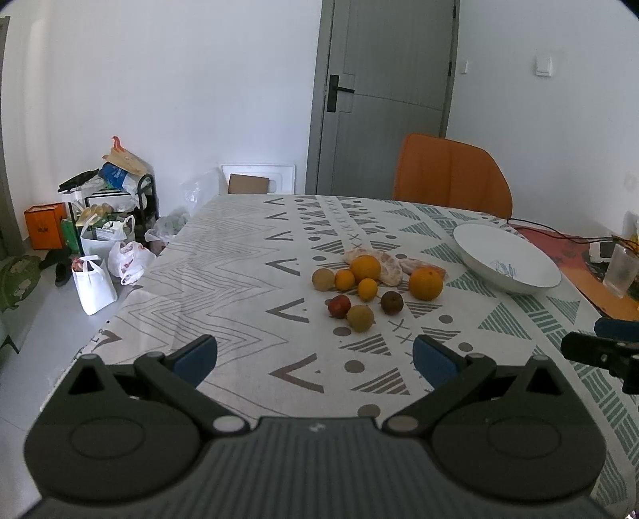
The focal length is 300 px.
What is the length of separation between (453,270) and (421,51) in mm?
1776

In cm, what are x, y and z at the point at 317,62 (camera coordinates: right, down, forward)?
(0.2, -120.8, 145.8)

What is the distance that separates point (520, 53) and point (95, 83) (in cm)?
253.1

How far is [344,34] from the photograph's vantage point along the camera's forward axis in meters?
1.375

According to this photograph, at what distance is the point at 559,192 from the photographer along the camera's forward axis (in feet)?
2.868

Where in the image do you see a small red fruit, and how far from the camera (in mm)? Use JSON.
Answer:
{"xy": [340, 306], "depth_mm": 309}

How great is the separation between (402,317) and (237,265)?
216mm

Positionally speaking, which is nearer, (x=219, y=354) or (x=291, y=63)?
(x=219, y=354)

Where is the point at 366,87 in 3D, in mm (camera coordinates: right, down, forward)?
(302, -1100, 1561)

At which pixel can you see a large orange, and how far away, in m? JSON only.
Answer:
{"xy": [425, 283], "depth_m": 0.342}

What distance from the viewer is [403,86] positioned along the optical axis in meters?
1.564

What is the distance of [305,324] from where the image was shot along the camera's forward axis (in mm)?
301

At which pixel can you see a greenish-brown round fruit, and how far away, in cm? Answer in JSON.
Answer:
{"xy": [360, 318], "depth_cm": 29.5}

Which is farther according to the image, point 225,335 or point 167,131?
point 167,131

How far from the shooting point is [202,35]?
1.289 meters

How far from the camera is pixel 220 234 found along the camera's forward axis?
18.07 inches

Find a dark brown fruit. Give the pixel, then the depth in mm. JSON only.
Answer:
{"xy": [391, 302], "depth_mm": 322}

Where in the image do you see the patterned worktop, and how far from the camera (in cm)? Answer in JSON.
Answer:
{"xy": [239, 288], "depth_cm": 34.1}

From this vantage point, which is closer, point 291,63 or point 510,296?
point 510,296

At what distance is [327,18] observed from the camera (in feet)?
4.270

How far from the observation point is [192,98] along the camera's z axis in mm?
1496

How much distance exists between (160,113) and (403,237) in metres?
1.776
